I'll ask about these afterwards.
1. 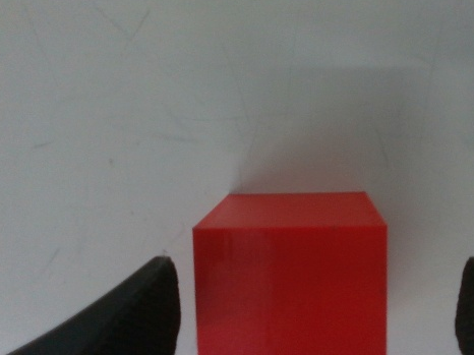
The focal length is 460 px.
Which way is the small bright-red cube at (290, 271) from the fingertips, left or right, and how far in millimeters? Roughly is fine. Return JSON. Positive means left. {"left_mm": 7}
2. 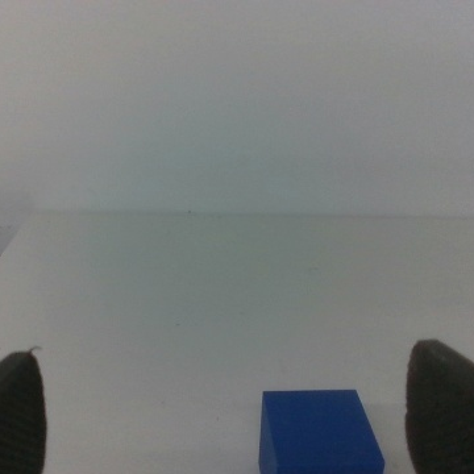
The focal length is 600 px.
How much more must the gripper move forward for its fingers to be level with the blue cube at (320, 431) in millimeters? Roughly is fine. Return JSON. {"result_mm": 137}
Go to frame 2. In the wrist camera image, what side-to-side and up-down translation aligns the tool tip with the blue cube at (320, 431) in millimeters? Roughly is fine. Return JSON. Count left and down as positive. {"left_mm": -52, "down_mm": 120}
